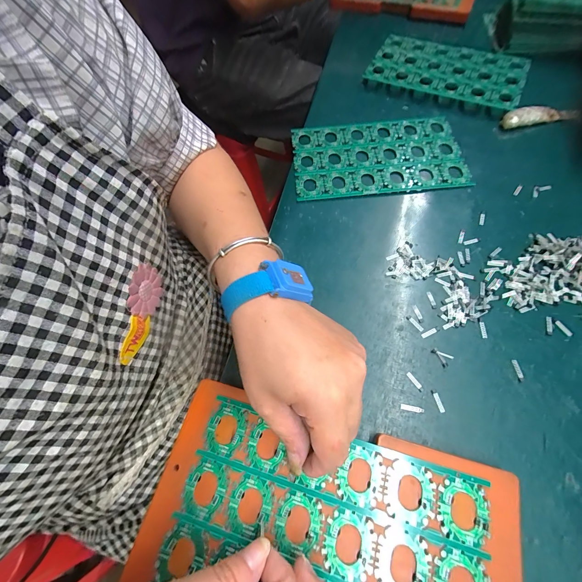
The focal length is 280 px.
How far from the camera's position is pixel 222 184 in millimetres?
255

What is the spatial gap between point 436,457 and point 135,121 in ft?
1.071

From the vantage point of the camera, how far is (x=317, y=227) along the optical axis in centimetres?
30.9

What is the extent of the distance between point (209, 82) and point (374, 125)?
0.504 meters

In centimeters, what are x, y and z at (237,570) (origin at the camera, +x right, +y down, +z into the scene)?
(-2.9, 15.1, 14.9)

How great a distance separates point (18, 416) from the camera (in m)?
0.139

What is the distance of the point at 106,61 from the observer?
18.1 cm

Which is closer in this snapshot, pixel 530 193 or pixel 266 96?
pixel 530 193

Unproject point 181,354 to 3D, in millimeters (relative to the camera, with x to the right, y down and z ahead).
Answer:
(-106, 61, 267)

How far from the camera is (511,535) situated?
17.8cm

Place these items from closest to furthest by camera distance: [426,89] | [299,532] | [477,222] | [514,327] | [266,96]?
[299,532], [514,327], [477,222], [426,89], [266,96]

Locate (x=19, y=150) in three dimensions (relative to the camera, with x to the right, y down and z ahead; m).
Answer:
(-0.133, -0.069, 0.135)

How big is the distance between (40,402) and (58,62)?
17.8 cm

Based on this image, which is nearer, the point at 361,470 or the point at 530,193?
the point at 361,470

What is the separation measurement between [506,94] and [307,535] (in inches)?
22.18

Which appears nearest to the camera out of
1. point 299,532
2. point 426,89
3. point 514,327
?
point 299,532

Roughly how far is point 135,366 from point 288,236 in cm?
18.8

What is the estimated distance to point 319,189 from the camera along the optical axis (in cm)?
32.9

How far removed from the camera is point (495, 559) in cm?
17.2

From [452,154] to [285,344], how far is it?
346 mm

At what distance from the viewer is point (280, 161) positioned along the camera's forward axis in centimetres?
129.8

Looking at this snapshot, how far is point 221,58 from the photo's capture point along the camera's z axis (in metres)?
0.612

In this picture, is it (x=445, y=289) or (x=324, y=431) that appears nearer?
(x=324, y=431)
